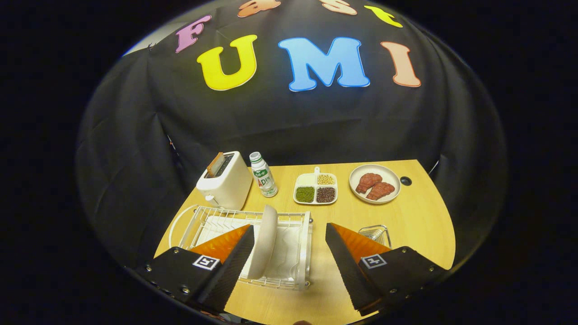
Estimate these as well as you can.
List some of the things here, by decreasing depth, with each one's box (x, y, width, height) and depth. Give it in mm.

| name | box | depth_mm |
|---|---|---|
| white divided tray | [293, 167, 45, 37] | 576 |
| white plate | [350, 164, 51, 40] | 507 |
| fried chicken piece | [356, 173, 26, 21] | 507 |
| white bottle | [249, 152, 29, 45] | 465 |
| fried chicken piece | [366, 182, 29, 18] | 453 |
| bread slice | [207, 152, 18, 25] | 449 |
| white toaster | [196, 151, 57, 59] | 440 |
| white wire dish rack | [179, 206, 133, 84] | 289 |

